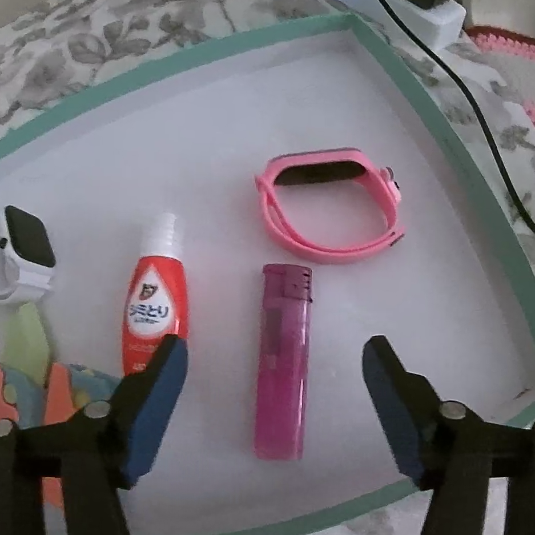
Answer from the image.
**The tray @ (177, 135) lands on which side, right or left, if the image is flipped side-to-side?**
Right.

**A bar sliding in from the left side of the image would reach which one last, the pink wristband @ (345, 164) or the white cap @ (161, 238)?**
The pink wristband.

**If the pink wristband @ (345, 164) is tapped gently on its right side as the camera sees it, so it shifts a bit, are the white cap @ (161, 238) and the pink wristband @ (345, 164) further apart or closer together afterwards?**
Closer together.

**With a single light equally far from each, which of the white cap @ (161, 238) or the pink wristband @ (345, 164) would shade a tinier patch of the surface behind it?**
The white cap.

**If the tray @ (177, 135) were nudged away from the picture's centre line, which way would it travel, right or left?**
Left.

